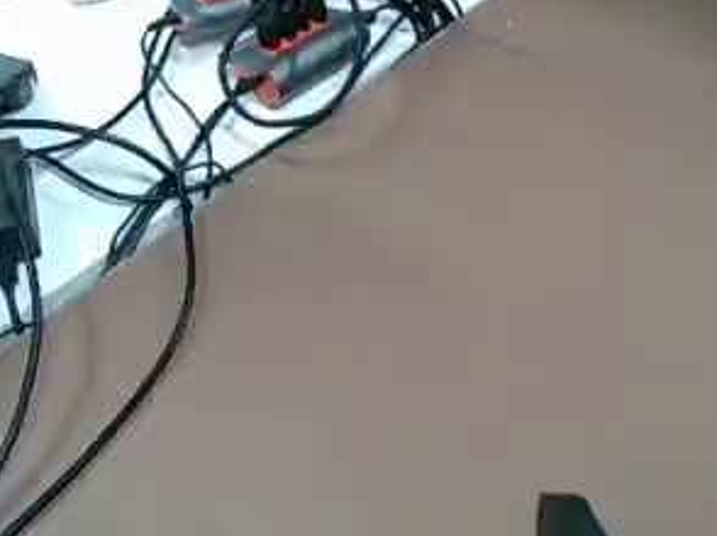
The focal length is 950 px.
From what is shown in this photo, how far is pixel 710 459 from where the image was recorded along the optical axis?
0.451 meters

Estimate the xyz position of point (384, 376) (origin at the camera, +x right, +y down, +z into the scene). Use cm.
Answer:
(1.3, 5.5, 49.1)

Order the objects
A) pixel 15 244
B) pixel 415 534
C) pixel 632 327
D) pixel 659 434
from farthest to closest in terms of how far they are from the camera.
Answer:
pixel 15 244
pixel 632 327
pixel 659 434
pixel 415 534

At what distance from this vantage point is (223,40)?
707mm

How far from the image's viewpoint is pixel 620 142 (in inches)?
23.90

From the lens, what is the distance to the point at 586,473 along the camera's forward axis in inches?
17.66

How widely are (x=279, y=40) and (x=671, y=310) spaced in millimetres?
321

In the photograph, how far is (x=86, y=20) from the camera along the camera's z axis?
74.4 centimetres

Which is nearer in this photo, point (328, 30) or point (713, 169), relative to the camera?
point (713, 169)

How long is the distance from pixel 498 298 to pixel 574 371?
0.196 ft

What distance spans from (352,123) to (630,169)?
18.1 cm

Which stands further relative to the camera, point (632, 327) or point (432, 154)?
point (432, 154)

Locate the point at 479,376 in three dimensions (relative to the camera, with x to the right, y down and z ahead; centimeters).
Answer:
(6.1, 5.4, 48.8)

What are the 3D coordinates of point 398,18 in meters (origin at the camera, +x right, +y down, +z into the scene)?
(0.030, -0.189, 0.705)

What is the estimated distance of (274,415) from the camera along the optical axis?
478 millimetres

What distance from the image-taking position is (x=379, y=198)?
58.1 cm

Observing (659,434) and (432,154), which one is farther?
(432,154)

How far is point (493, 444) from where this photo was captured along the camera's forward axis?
462 mm

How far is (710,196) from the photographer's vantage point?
1.871ft

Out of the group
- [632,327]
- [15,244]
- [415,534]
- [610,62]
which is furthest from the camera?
[610,62]

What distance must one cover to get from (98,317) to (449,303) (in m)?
0.194

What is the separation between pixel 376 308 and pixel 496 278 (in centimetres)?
6.9

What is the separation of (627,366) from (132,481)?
0.252 metres
